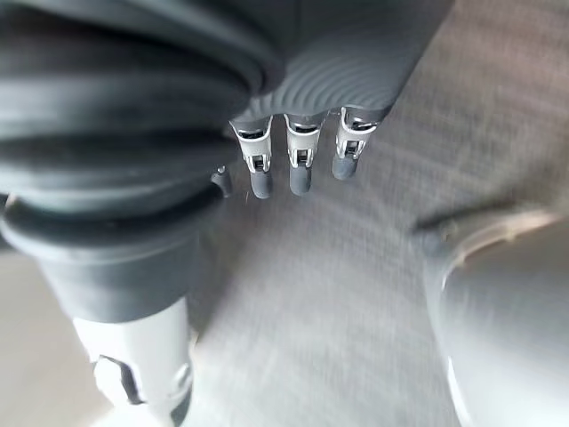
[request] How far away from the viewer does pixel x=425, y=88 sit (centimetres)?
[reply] Pixel x=425, y=88 sits about 53.6 cm away.
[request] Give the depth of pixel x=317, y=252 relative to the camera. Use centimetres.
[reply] I'd estimate 62.8 cm.
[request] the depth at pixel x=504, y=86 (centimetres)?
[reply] 48.6 cm from the camera.
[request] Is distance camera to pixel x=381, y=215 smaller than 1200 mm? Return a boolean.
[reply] True
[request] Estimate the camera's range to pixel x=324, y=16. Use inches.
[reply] Pixel x=324, y=16 sits about 2.7 in away.
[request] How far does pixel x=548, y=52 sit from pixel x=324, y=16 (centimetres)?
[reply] Around 63.2 cm, point to point.
